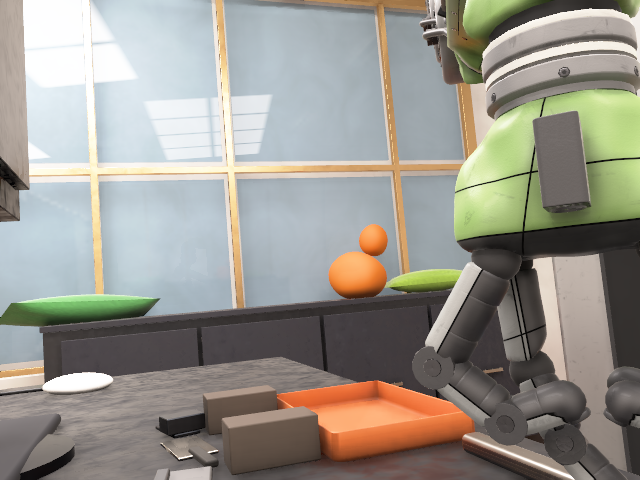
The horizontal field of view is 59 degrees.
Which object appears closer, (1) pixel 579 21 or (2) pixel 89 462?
(1) pixel 579 21

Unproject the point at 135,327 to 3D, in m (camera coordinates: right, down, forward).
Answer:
(-0.796, 0.378, 2.451)

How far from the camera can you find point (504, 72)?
226 millimetres

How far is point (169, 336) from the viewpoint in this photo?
8.093ft

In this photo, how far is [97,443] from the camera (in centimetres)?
71.7

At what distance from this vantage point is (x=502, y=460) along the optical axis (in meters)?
0.486

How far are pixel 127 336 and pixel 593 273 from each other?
2.016 metres

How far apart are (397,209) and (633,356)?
2.592 metres

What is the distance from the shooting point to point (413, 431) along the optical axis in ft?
1.870

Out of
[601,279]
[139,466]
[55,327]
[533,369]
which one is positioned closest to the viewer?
[533,369]

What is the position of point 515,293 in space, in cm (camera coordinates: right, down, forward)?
(8.6, 2.4, 25.1)

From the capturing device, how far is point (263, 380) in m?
1.146

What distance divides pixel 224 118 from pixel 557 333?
2534mm

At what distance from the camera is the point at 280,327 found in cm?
261.9

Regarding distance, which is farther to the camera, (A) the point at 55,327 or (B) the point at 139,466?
(A) the point at 55,327

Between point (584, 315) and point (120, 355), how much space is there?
6.596 ft

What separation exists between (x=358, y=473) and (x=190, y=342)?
2082 millimetres

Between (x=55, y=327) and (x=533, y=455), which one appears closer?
(x=533, y=455)

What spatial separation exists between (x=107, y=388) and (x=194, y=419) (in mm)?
591

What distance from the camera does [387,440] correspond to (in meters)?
0.561

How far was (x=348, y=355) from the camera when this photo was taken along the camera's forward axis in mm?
2703

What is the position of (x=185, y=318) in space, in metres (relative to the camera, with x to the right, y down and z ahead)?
(-0.594, 0.347, 2.508)

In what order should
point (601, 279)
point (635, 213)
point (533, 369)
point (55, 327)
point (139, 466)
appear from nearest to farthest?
point (635, 213) → point (533, 369) → point (139, 466) → point (601, 279) → point (55, 327)
